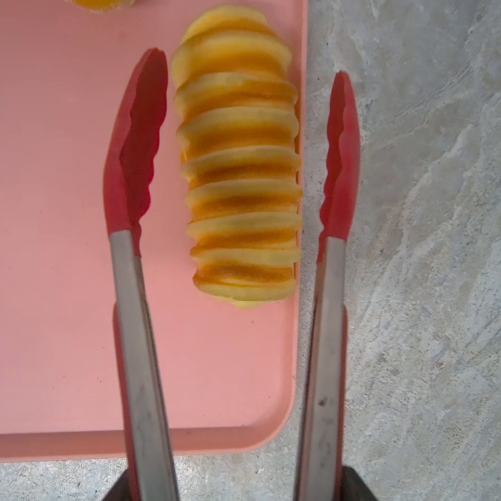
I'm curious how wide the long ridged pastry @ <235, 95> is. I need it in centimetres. 5.9
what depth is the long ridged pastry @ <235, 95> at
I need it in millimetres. 173
